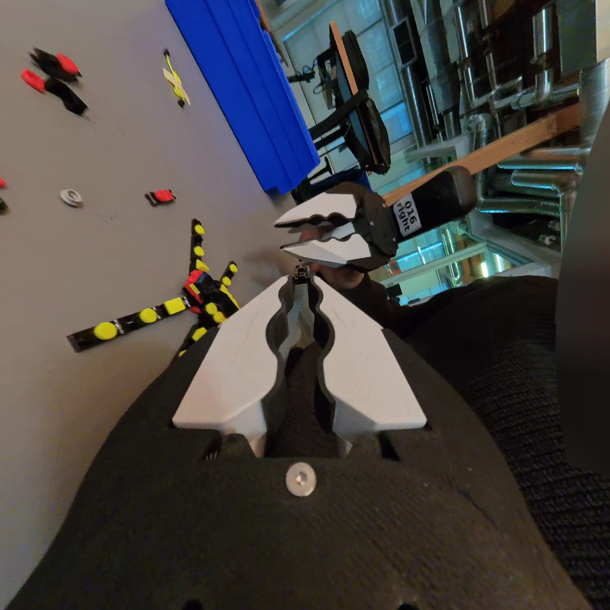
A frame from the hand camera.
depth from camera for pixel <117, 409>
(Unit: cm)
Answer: 11.7cm or so.
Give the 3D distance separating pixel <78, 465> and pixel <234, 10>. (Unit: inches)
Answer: The distance is about 19.9in.
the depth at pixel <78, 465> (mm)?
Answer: 98mm.
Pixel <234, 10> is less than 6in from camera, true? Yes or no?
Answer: No
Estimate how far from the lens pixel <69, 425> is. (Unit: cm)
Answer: It's 9.9cm away.
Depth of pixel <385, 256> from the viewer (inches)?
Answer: 11.1in.
